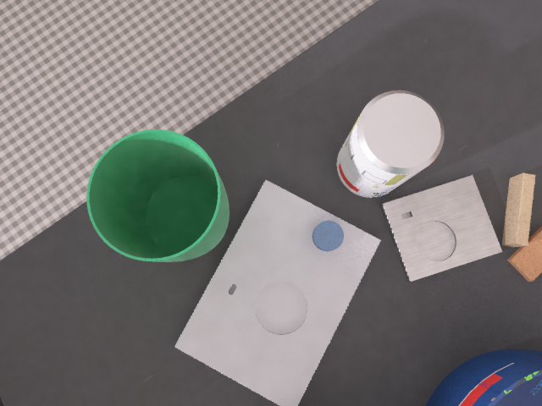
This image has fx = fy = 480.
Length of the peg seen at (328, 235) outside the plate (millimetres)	15
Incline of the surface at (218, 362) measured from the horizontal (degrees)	0
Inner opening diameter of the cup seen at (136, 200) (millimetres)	91
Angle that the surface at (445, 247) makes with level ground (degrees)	0
